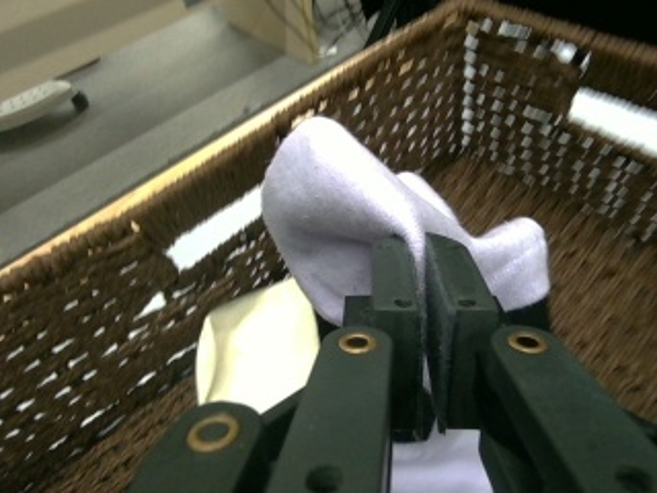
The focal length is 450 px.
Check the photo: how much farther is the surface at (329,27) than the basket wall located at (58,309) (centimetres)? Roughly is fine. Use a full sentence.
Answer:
Along the viewing axis, the surface at (329,27) lies beyond the basket wall located at (58,309) by 145cm.
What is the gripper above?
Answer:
A brown woven basket.
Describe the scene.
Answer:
A dark gripper with brass-coloured rings holds a pale lavender piece of fabric over a brown woven container. A pale yellow item and another pale item are also inside. Beyond it is a grey floor with some cables and a wheeled base.
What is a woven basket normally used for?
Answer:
It is used for storing or carrying things such as laundry.
